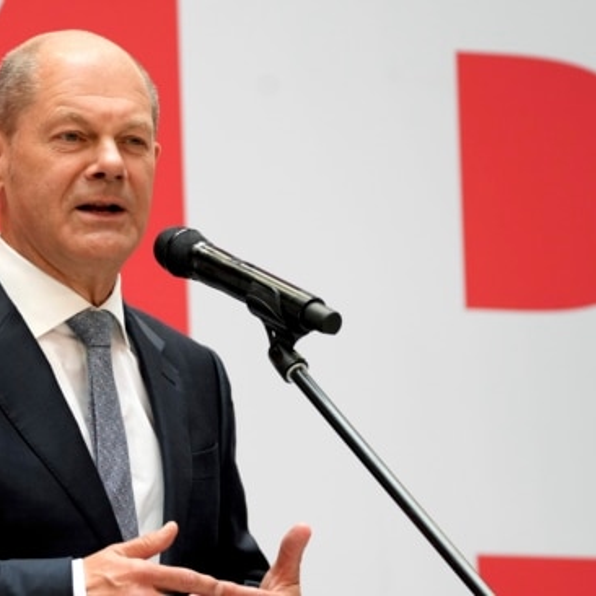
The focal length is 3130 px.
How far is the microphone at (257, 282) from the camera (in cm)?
434.4
